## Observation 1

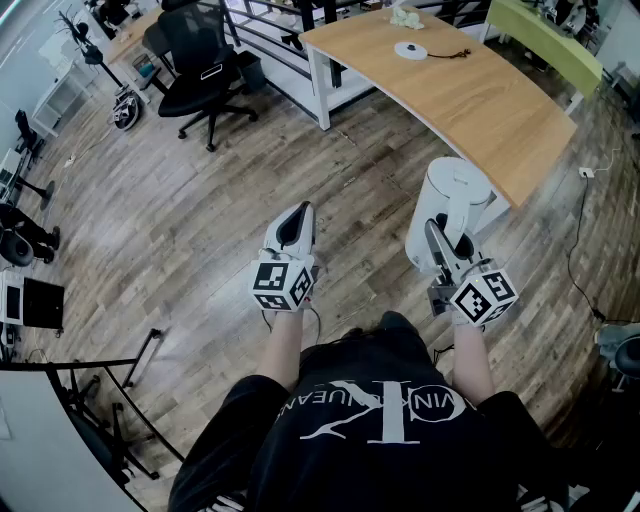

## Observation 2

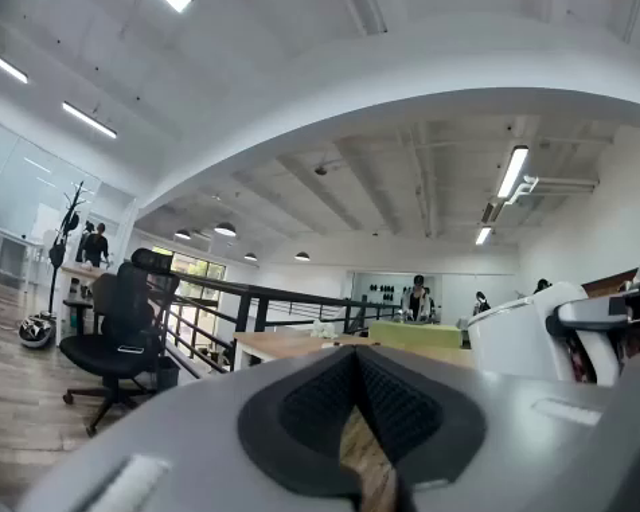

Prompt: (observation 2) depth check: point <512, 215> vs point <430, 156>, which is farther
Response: Point <512, 215>

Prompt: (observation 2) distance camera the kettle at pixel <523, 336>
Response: 0.5 feet

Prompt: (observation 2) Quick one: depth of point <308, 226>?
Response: 24.9 feet

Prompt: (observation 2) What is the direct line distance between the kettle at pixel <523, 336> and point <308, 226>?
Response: 24.8 feet

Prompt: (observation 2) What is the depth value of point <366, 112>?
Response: 3.8 feet

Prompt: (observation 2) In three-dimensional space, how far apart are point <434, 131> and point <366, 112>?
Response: 7.4 feet

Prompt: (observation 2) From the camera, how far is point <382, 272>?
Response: 22.6 feet

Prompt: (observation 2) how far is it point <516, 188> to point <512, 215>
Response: 7.0 feet

